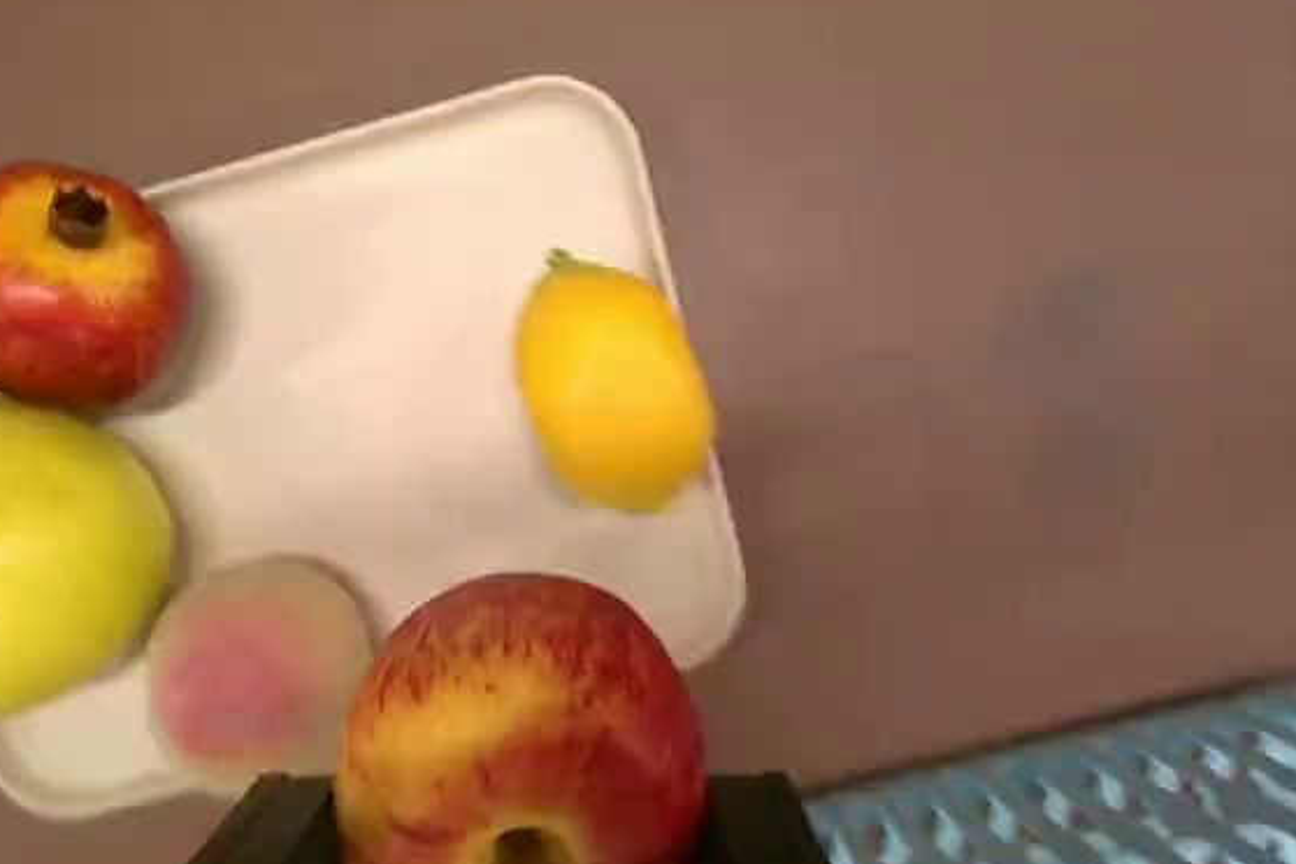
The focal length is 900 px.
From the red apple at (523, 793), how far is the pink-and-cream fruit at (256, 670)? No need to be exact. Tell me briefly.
Looks like 0.19 m.
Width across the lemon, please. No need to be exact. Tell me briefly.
Looks like 0.06 m.
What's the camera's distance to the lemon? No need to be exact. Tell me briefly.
About 0.28 m from the camera.
